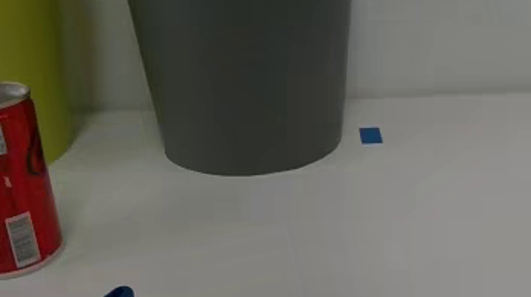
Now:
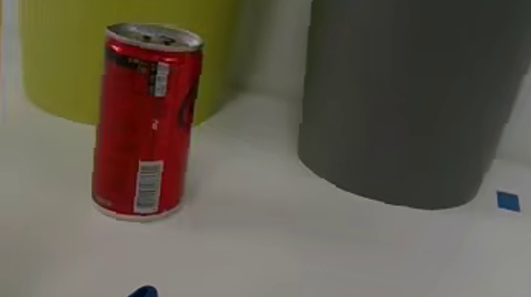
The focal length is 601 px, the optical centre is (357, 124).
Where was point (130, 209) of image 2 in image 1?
[13, 266]
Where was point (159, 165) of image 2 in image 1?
[26, 216]
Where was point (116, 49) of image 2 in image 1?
out of view
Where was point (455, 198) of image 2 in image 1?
[319, 151]
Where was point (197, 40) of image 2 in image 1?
[23, 88]
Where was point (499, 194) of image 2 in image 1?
[362, 130]
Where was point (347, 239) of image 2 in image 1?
[231, 221]
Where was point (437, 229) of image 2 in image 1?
[311, 184]
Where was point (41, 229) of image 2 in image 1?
out of view
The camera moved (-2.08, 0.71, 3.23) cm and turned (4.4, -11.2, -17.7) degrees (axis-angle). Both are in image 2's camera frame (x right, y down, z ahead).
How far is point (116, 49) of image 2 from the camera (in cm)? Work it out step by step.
Same point in image 1: out of view, so can't triangulate
Estimated depth ≈ 30.9 cm
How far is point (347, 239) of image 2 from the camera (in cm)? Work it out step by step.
Same point in image 1: (231, 221)
Lens distortion: small
Corrected for the turn = (231, 221) rotated by (-4.4, 11.2, 17.7) degrees = (318, 241)
Parallax in x = 318 - 347 = -29 px
Pixels from centre = 318 - 357 = -39 px
Depth = (focal length · move right - pixels from centre · move ahead) / parallax = (601 · (-2.08) - (-39) · 3.23) / (-29) = (-1250.08 - (-125.97)) / (-29) = -1124.11 / (-29) = 38.8 cm
